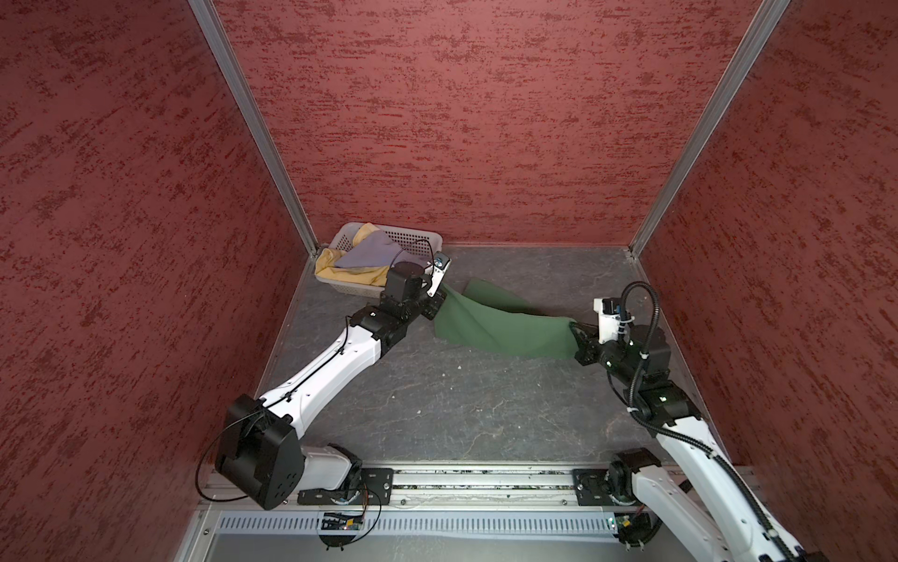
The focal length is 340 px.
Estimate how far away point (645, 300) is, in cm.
113.2
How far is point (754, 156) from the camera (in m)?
0.795
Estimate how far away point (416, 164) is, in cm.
101.7
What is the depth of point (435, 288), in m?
0.724
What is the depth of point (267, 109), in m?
0.905
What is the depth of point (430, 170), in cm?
103.5
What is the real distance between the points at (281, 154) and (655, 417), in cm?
113.0
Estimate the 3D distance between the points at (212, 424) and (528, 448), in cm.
73.3
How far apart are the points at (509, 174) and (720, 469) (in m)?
0.852
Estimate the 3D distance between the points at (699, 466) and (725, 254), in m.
0.609
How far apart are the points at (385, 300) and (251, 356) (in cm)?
55.6
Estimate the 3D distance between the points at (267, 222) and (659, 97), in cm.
113.6
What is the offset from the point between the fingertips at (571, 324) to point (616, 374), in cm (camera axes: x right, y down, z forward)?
4.2, 7.8, -13.7
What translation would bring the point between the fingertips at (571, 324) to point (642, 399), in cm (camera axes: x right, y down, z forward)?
5.0, 9.9, -21.3
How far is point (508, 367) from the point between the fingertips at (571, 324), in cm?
24.8
